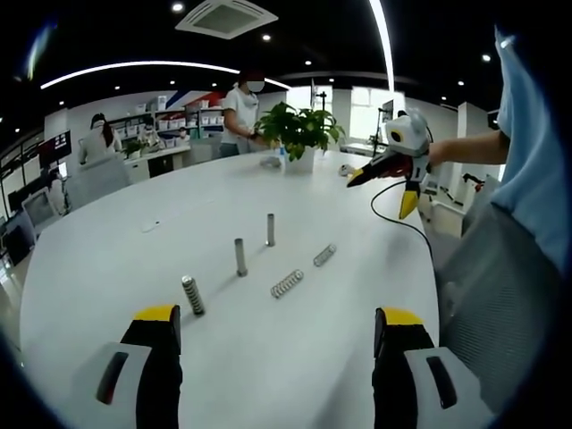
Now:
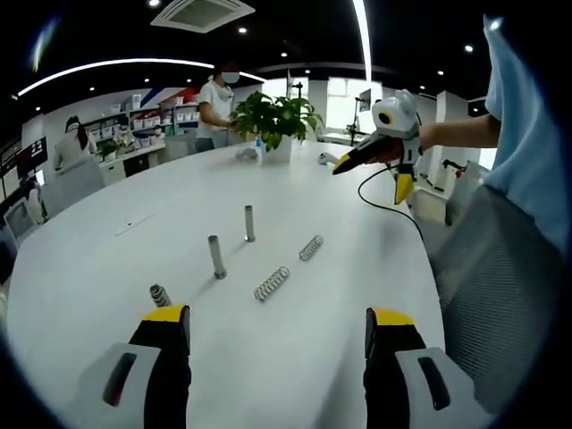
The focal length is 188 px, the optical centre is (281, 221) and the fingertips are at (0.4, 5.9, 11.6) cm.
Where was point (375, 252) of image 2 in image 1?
[383, 262]
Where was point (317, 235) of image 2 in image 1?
[331, 244]
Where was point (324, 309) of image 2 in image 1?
[332, 309]
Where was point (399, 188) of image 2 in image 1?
[404, 204]
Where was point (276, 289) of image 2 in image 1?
[291, 289]
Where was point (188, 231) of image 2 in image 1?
[212, 233]
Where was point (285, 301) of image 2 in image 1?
[299, 302]
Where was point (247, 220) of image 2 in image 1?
[268, 227]
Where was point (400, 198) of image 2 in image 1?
[405, 214]
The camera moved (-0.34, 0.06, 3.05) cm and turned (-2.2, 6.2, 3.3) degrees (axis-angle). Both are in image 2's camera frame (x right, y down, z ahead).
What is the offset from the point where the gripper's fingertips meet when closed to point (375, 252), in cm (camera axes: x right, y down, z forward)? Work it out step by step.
In image 1: (383, 262)
Lens distortion: too large to triangulate
Depth by eye: about 27.3 cm
Right of the camera: about 15.1 cm
Down from the camera: about 4.9 cm
Offset = (right, down, depth) - fingertips = (15.1, 4.9, 27.3) - (0.4, 5.9, 11.6) = (14.7, -1.0, 15.7) cm
Between the fingers? no
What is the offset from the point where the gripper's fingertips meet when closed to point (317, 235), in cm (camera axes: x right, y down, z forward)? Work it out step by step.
In image 1: (331, 244)
Lens distortion: small
With the camera's turn undone = (331, 244) rotated by (2.2, -6.2, -3.3) degrees = (311, 234)
Disparity in x = 311 - 317 = -6 px, too small to triangulate
Depth by eye: about 29.1 cm
Right of the camera = (x - centre x) * depth / focal length = (317 - 281) * 29.1 / 188 = 5.6 cm
Down from the camera = (y - centre y) * depth / focal length = (235 - 221) * 29.1 / 188 = 2.2 cm
Offset = (right, down, depth) - fingertips = (5.6, 2.2, 29.1) - (0.4, 5.9, 11.6) = (5.2, -3.7, 17.5) cm
Between the fingers? no
